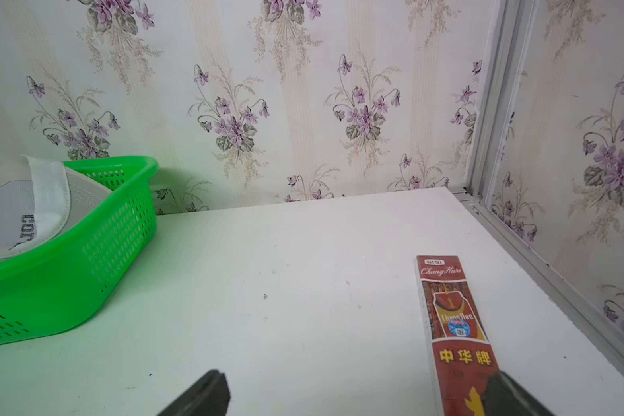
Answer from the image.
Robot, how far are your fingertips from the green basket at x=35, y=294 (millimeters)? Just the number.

297

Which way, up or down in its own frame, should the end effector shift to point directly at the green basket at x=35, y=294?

down

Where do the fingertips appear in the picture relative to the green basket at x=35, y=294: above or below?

below

